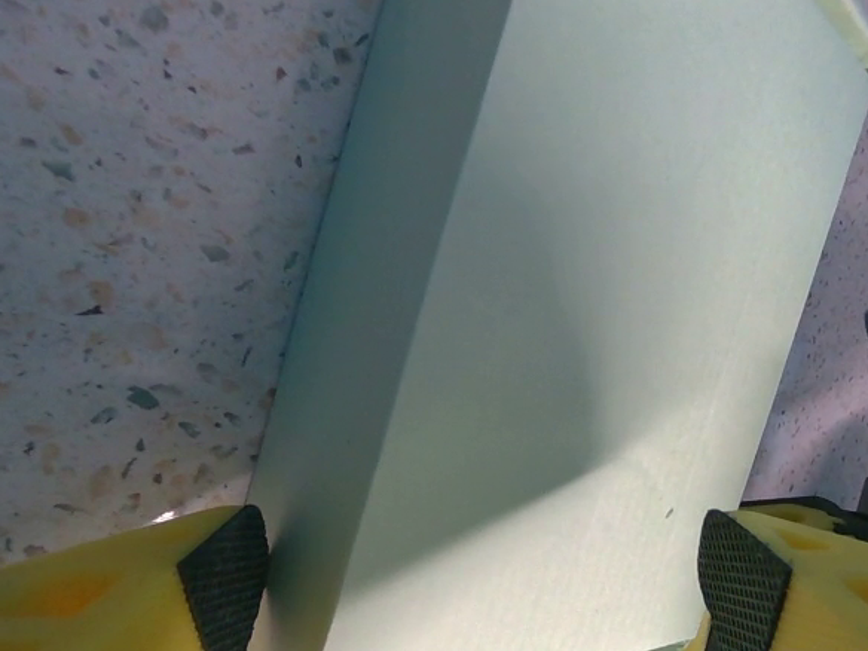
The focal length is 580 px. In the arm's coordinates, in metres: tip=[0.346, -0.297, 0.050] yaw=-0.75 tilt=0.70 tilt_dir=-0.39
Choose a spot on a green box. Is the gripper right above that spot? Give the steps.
Green box: at (595, 312)
Spot straight below the gripper: (475, 533)
Offset right in the picture: about 0.025 m
Offset up in the picture: about 0.034 m
Picture right, in the arm's axes = (cos(yaw), sin(yaw)) = (cos(-0.75), sin(-0.75)) = (0.732, -0.682)
Picture up, in the arm's axes = (-sin(yaw), cos(yaw)) = (0.682, 0.732)
Move = offset right * picture right + offset up * picture up = 0.025 * (0.732, -0.682) + 0.034 * (0.682, 0.732) = (0.041, 0.008) m
Goal = tip + move = (0.346, -0.297) + (0.041, 0.008) = (0.387, -0.289) m
Distance to move = sqrt(0.041^2 + 0.008^2) = 0.042 m
Lined up (within 0.02 m)? 0.042 >= 0.02, so no
